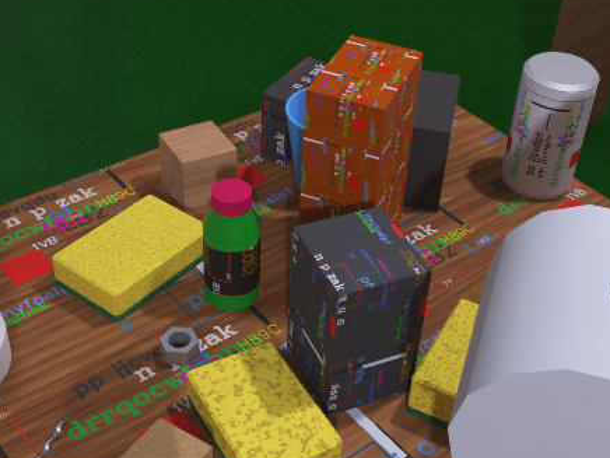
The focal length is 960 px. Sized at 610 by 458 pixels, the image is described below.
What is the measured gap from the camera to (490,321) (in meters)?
0.443

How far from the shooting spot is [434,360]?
0.669 metres

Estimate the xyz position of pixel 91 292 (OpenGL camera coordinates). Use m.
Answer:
(-0.162, -0.048, -0.736)

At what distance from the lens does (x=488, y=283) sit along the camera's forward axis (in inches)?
19.16

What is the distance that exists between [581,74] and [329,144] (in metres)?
0.265

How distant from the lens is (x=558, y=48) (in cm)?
220.6

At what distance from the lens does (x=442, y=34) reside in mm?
2853

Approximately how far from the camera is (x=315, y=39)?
2.785 metres

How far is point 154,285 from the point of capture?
0.753 metres

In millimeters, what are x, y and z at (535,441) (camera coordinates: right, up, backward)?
(101, -93, -415)

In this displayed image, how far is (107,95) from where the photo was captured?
2492mm
